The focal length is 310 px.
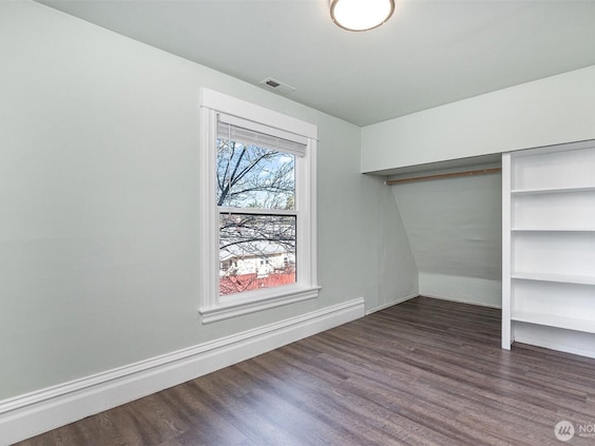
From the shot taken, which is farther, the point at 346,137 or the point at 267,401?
the point at 346,137

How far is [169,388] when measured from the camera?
7.57 ft

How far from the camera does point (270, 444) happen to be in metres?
1.68

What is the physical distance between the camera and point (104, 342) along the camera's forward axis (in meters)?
2.08

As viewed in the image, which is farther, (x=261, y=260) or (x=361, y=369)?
(x=261, y=260)

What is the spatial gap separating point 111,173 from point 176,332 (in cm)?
124

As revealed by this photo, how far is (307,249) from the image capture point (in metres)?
3.31

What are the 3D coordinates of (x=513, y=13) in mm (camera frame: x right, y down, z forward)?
(1293, -1255, 1780)

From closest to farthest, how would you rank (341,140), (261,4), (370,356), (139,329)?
(261,4)
(139,329)
(370,356)
(341,140)

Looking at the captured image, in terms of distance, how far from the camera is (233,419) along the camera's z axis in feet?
6.28

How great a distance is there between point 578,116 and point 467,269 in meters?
2.59

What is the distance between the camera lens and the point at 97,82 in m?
2.07

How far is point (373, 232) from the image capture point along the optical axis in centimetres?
411

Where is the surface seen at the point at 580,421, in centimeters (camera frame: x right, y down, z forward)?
(169, 118, 175)

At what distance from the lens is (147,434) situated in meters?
1.81

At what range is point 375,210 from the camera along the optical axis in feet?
13.5

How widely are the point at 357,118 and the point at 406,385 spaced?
281 centimetres

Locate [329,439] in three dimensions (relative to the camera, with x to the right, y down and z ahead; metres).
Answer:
(0.18, 1.20, 1.71)

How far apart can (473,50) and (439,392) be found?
97.0 inches

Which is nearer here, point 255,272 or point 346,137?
point 255,272

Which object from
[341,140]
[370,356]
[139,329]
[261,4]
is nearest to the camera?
[261,4]

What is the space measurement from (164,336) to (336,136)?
2683mm

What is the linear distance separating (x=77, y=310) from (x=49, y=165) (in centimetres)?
89
